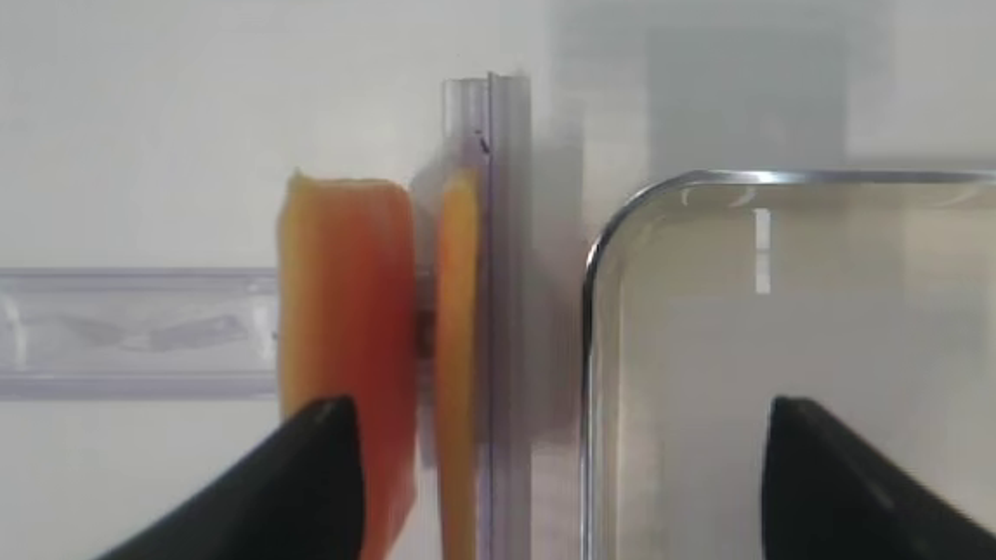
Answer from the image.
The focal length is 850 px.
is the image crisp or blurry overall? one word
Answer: Blurry
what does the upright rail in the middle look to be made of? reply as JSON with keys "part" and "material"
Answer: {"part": "upright rail", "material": "clear plastic"}
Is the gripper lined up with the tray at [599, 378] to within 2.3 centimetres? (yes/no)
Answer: No
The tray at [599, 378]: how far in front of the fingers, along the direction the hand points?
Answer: Still 9.5 centimetres.
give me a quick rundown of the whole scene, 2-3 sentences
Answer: Two dark gripper fingers reach in from the bottom edge over a white surface. Near the centre-left, a thick orange-red piece and a thin orange strip stand next to a clear upright rail, with another clear strip running off to the left. On the right is part of a shallow tray or container with a shiny rim and a rounded corner.
